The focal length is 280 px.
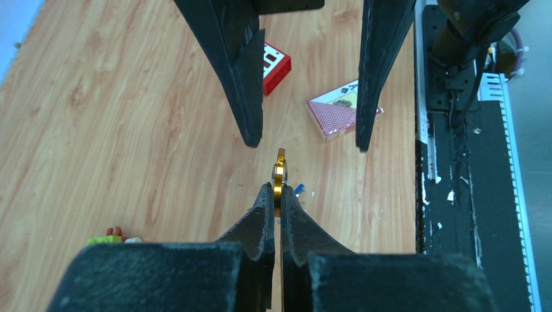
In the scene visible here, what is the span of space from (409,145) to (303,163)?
0.156 m

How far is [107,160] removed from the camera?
16.96 inches

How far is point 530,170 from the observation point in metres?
0.377

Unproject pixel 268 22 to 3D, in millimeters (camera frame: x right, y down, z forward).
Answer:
(-22, -242, 496)

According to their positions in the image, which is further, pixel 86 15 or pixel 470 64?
pixel 86 15

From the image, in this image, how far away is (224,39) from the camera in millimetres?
115

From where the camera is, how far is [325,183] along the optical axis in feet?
1.295

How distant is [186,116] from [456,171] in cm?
40.6

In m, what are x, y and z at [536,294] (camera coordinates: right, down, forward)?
(0.302, 0.161, 0.330)

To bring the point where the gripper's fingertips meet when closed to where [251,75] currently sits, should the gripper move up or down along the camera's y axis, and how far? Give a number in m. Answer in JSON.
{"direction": "up", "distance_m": 0.059}

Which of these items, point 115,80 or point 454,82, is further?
point 115,80

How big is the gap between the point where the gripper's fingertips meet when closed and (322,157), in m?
0.266

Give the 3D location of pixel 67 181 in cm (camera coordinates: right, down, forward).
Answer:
(-32.6, 3.4, 42.5)

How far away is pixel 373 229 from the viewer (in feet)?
1.215

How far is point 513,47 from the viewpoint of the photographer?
1.440 ft

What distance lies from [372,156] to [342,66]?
0.158 m

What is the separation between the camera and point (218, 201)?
0.398 m

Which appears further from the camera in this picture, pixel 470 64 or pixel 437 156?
pixel 470 64

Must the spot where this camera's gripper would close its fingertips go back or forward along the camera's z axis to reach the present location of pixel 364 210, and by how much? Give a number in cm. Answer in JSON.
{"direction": "forward", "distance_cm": 23.0}

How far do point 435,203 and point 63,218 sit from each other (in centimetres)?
52.6

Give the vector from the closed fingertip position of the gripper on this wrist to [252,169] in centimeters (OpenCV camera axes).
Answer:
(-4.0, -0.1, 26.0)

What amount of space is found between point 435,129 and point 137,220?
449mm

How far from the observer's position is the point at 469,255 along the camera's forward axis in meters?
0.350

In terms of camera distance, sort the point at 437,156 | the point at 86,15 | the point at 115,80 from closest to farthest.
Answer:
the point at 437,156
the point at 115,80
the point at 86,15

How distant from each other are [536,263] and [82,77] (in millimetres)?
728

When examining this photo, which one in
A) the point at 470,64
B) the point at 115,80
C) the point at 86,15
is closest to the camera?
the point at 470,64

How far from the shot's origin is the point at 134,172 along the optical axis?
422 millimetres
